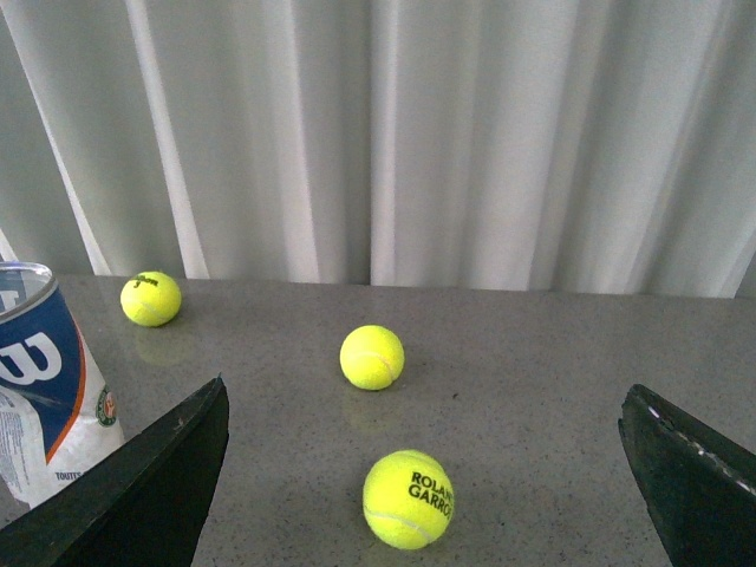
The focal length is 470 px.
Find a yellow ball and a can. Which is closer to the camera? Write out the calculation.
Yellow ball: pixel (408, 493), depth ≈ 32.6 cm
Can: pixel (59, 416), depth ≈ 28.2 cm
Compare the depths: 28.2 < 32.6
Closer to the camera: can
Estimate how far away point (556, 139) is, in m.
0.586
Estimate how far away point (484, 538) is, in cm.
36.1
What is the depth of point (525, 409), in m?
0.480
